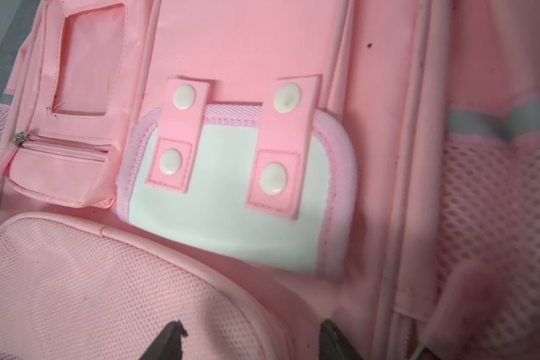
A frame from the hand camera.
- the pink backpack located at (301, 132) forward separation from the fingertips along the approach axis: 0.033 meters
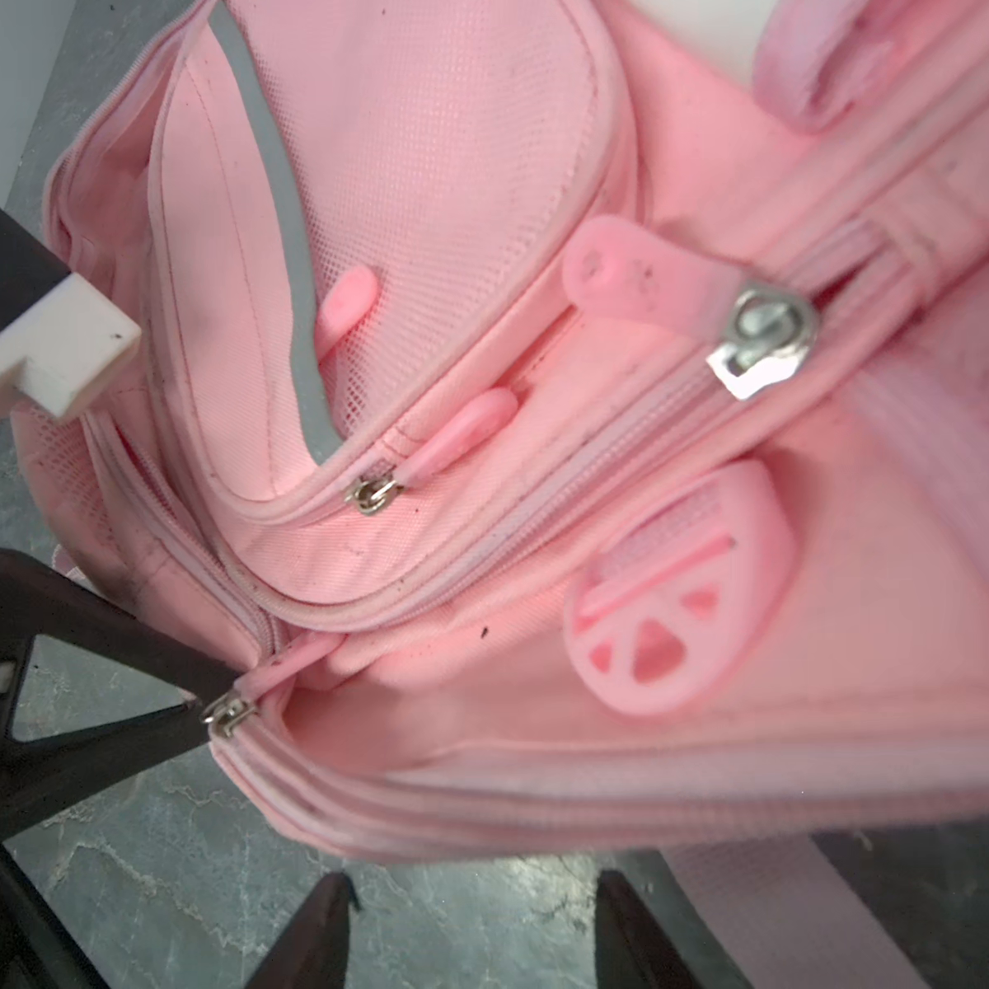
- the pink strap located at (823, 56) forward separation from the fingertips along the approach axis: 0.025 meters
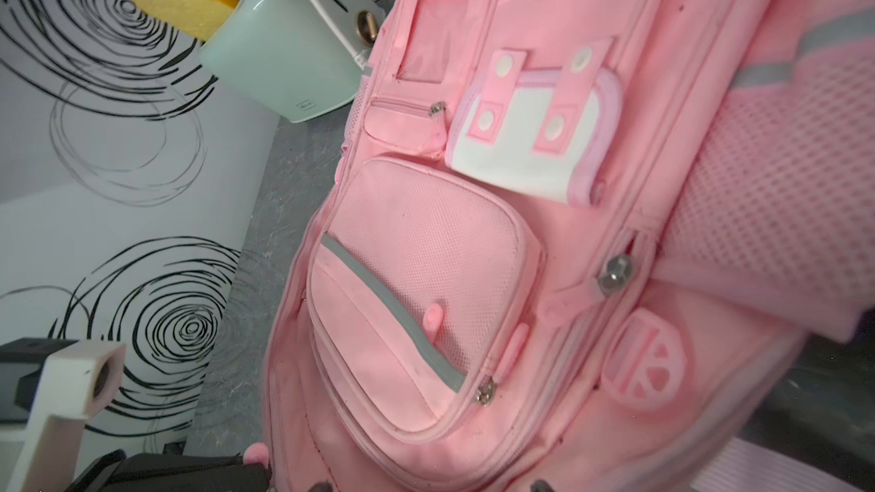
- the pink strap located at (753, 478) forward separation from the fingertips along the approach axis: 0.031 meters
